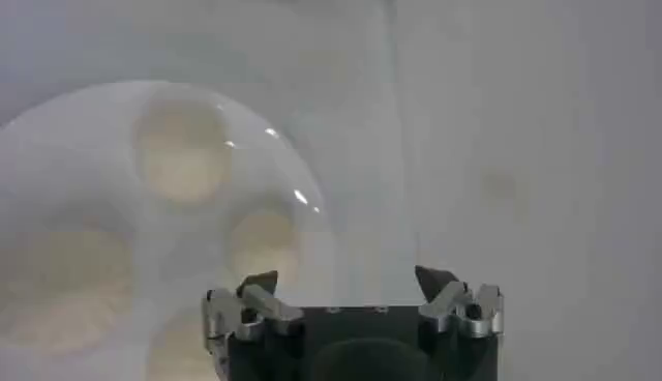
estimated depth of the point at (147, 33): 302mm
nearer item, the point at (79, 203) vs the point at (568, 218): the point at (79, 203)
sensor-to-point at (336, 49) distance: 436mm
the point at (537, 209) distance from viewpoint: 379mm
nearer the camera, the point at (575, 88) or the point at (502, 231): the point at (575, 88)
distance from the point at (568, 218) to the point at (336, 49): 331mm
